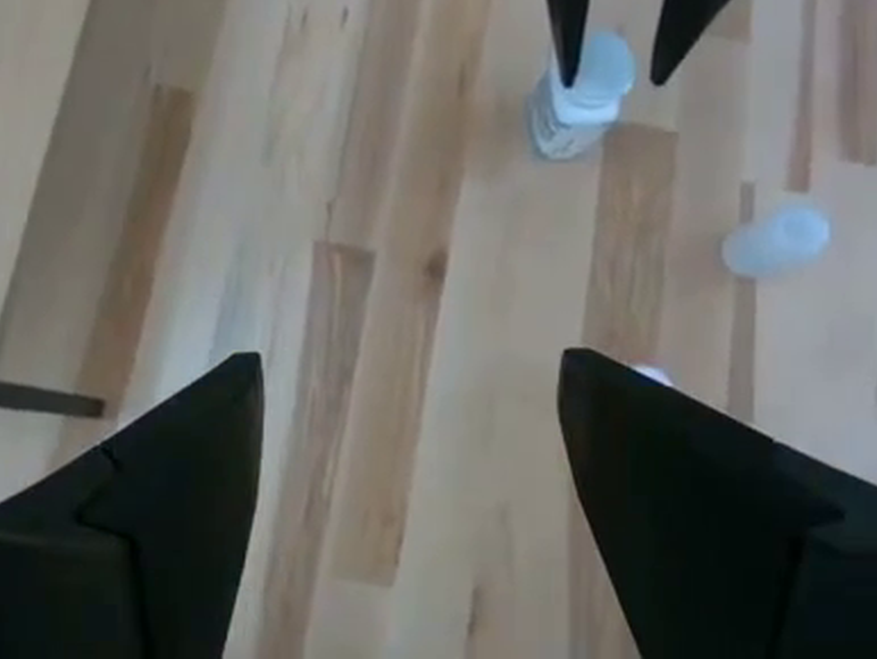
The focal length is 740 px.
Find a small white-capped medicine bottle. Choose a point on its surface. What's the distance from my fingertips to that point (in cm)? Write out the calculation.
Where the fingertips would meet: pixel (411, 387), depth: about 11.0 cm
Small white-capped medicine bottle: pixel (773, 246), depth: about 40.9 cm
Ahead = object depth - fingertip depth = 40.9 - 11.0 = 29.9 cm
Right of the fingertips: about 23.1 cm
Down from the fingertips: about -2.6 cm
Straight-line distance = sqrt(ahead^2 + right^2 + down^2) = sqrt(29.9^2 + 23.1^2 + (-2.6)^2) = 37.9 cm
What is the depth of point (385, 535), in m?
0.420
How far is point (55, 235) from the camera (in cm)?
46.1
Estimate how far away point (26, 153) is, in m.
0.316
